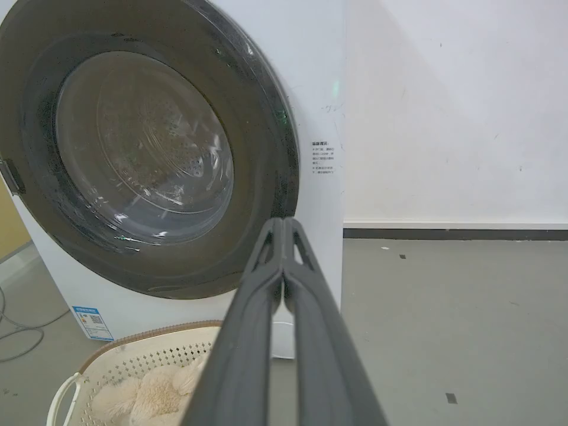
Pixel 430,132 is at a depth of 32 inches.
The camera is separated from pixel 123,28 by 13 inches.
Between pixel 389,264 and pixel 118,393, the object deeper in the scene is pixel 389,264.
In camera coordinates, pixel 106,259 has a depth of 20 inches.
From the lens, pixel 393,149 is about 33 inches away.
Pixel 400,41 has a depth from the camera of 28 inches.
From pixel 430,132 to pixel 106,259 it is 33 inches.
